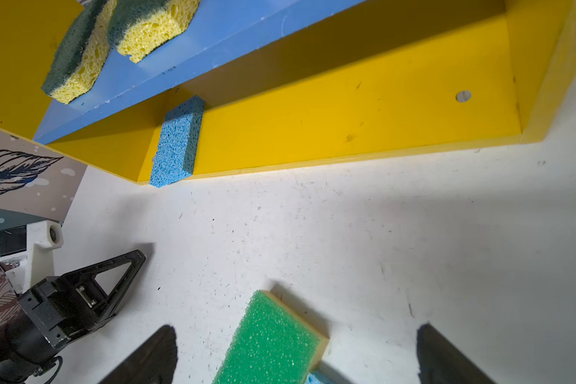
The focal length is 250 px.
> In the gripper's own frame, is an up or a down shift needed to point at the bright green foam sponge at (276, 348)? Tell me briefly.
It's down in the gripper's frame.
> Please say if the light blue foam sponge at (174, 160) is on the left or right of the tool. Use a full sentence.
In the photo, the light blue foam sponge at (174, 160) is found to the left of the gripper.
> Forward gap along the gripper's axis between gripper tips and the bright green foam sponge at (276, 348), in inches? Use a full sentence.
The axial distance from the jaws to the bright green foam sponge at (276, 348) is 2.3 inches.
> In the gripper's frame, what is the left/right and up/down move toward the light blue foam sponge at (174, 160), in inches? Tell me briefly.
Shift 6.5 inches left and 1.3 inches down.
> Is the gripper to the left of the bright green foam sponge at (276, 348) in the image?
no
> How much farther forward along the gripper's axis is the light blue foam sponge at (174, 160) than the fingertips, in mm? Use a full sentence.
Depth-wise, along the approach, the light blue foam sponge at (174, 160) lies in front of the fingers by 267 millimeters.
